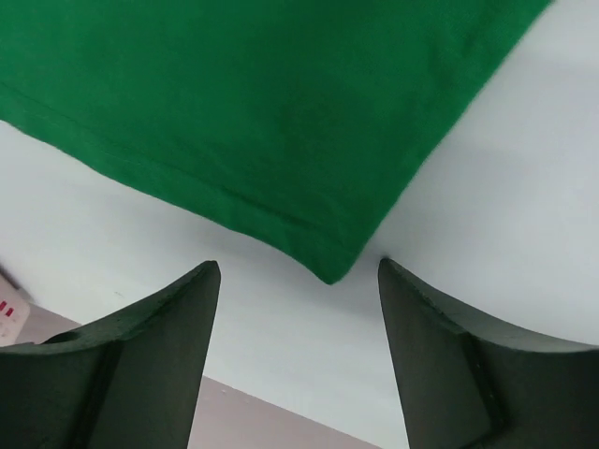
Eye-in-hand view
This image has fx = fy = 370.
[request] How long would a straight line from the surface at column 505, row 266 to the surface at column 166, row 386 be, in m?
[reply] 0.123 meters.
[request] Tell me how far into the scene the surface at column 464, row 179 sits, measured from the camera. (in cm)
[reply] 11.8 centimeters.
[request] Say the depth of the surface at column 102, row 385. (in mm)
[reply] 65 millimeters.
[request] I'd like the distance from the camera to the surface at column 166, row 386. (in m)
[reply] 0.094 meters.
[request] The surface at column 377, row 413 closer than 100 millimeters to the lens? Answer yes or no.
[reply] No.
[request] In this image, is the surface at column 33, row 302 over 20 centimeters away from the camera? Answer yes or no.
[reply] Yes.
